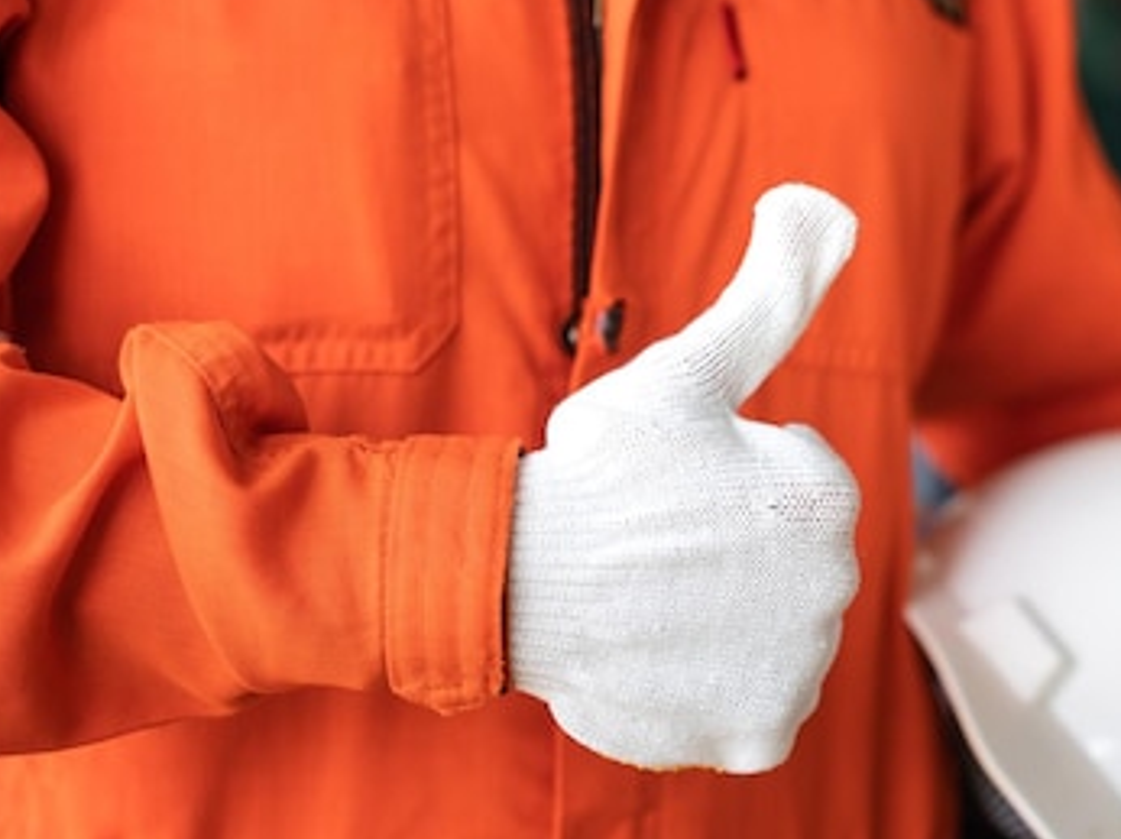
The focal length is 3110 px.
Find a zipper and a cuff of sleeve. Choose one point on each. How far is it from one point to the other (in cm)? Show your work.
Zipper: at (584, 50), depth ≈ 86.9 cm
Cuff of sleeve: at (448, 568), depth ≈ 75.1 cm
Gap in the image plane ≈ 14.4 cm
Depth gap = 86.9 − 75.1 = 11.8 cm
Total distance = √(gap in the image plane² + depth gap²) = √(14.4² + 11.8²) = 18.6 cm
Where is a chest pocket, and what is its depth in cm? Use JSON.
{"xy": [856, 89], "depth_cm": 93.0}
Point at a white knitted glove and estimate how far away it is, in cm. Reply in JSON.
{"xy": [688, 529], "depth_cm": 76.5}
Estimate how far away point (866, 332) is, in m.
0.935
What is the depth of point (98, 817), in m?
0.846
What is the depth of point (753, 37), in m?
0.911
